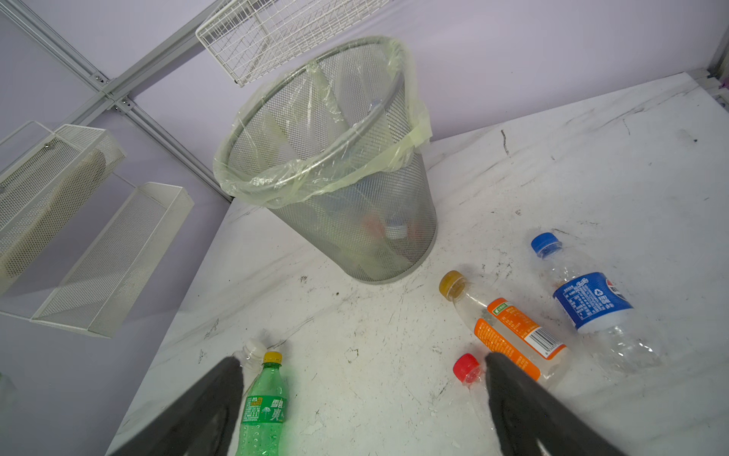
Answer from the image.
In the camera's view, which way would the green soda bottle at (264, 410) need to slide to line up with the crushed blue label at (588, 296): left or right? right
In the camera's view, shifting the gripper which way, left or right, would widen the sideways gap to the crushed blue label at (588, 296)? left
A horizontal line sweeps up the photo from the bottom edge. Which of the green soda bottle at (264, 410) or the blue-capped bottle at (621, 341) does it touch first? the green soda bottle
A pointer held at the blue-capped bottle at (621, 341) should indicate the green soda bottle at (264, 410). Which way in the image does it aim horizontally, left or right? left
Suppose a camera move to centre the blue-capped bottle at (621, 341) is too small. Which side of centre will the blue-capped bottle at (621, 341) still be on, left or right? right
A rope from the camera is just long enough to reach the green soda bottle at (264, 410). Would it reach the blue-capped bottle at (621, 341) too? yes
